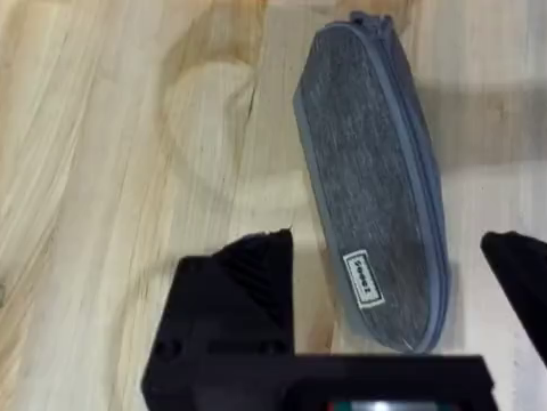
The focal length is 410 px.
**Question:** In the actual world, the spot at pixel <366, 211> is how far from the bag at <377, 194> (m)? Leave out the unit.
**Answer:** 0.014

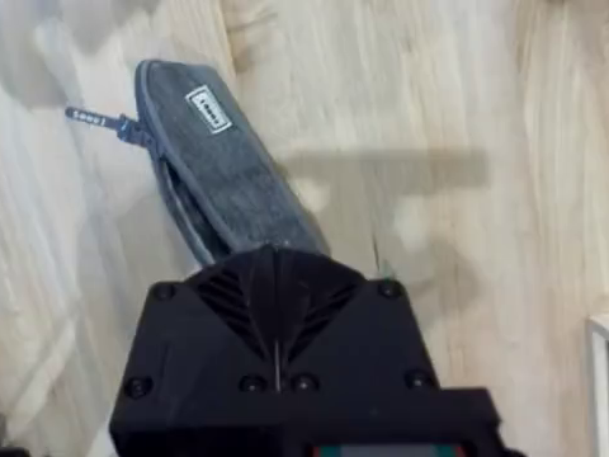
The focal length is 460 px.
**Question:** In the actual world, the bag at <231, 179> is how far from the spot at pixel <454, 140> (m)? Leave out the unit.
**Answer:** 0.193

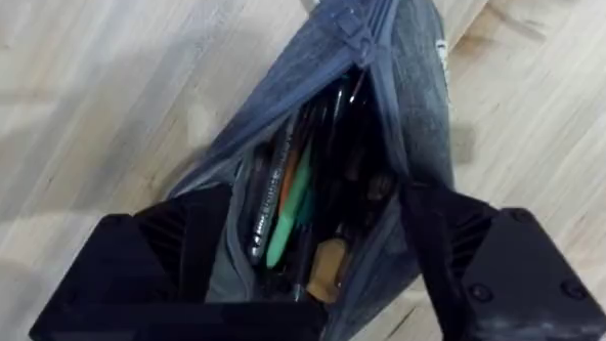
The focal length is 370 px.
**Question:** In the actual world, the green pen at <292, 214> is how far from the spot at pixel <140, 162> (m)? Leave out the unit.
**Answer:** 0.123

